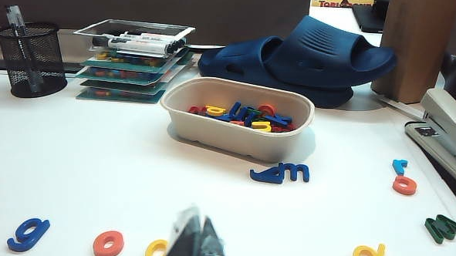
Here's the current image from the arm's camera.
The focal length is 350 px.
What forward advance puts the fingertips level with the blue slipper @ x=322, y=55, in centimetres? 39.5 cm more.
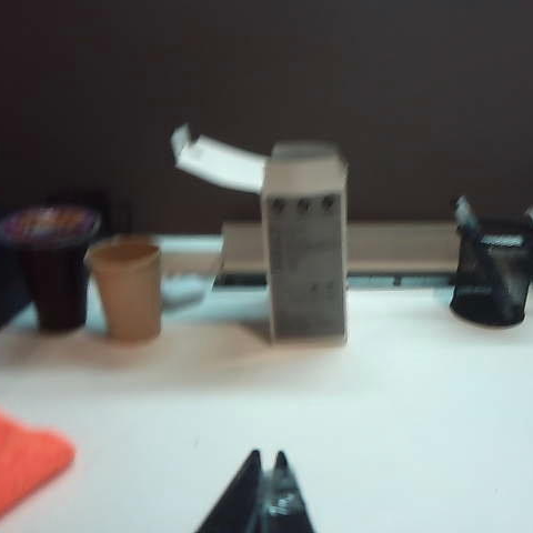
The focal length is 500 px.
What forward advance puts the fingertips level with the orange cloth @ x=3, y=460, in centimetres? 18.0 cm more.
